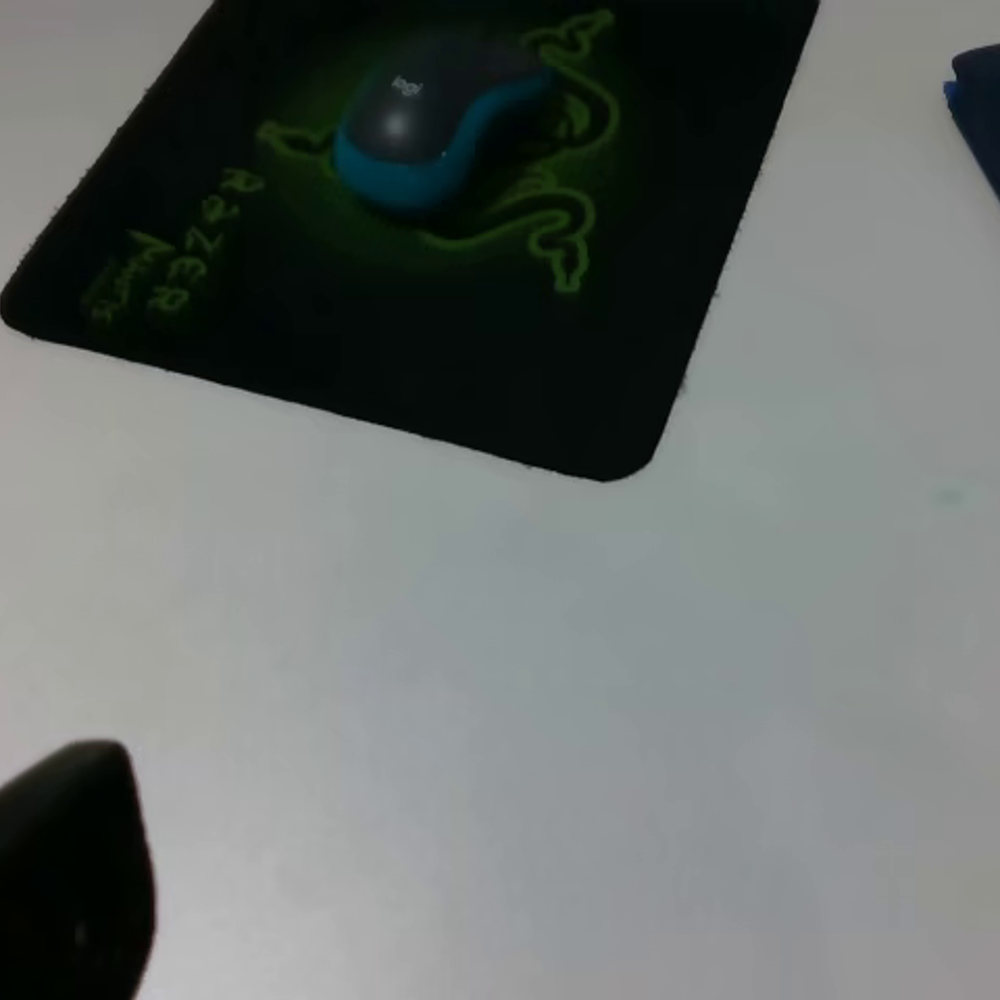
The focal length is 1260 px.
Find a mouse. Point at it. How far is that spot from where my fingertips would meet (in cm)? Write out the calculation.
Where the fingertips would meet: at (654, 815), depth ≈ 12.4 cm
Mouse: at (415, 126), depth ≈ 44.9 cm
Forward = object depth - fingertip depth = 44.9 - 12.4 = 32.5 cm
Right of the fingertips ≈ -7.6 cm
Down from the fingertips ≈ -16.5 cm
Distance = √(forward² + right² + down²) = √(32.5² + (-7.6)² + (-16.5)²) = 37.2 cm
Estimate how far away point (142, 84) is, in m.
0.518
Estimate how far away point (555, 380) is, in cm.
43.0
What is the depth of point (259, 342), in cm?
44.4
